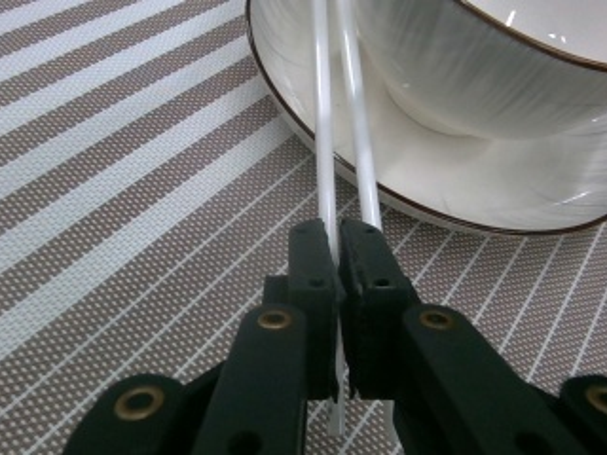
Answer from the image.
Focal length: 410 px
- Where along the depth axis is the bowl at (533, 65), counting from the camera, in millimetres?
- 114 mm
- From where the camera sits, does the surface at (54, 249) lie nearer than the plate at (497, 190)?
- yes
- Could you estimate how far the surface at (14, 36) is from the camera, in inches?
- 6.5 in
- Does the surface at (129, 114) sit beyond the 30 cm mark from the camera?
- no
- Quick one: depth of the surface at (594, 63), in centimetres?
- 11.2 cm
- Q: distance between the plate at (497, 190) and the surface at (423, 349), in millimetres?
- 130 mm
